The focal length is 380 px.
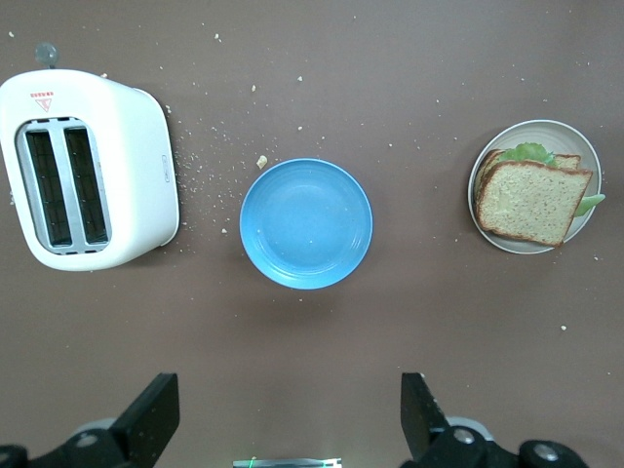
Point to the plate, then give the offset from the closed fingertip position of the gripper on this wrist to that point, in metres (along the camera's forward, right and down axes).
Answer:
(574, 135), offset (0.389, 0.394, -0.215)

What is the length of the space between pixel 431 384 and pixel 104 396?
0.563m

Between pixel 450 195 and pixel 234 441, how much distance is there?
0.560m

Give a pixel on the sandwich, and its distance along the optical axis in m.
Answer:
[530,195], 0.519 m

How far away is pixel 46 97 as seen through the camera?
39.1cm

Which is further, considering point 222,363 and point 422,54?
point 222,363

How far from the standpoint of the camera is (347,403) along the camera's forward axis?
653 millimetres

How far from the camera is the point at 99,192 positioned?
0.415m

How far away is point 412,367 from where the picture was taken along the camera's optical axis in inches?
25.20

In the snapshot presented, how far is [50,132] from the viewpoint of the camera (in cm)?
40.3

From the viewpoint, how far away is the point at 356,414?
25.89 inches

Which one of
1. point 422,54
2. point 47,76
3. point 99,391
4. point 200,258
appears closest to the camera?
point 47,76

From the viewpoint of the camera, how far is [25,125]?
1.311 feet

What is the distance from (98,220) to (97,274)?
0.637ft

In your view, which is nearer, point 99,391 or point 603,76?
point 603,76

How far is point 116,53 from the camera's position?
534mm

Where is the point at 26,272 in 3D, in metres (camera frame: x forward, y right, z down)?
(0.598, -0.461, 0.055)

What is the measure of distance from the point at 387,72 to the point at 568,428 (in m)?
0.686

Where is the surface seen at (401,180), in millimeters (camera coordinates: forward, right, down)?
(577, 131, -88)
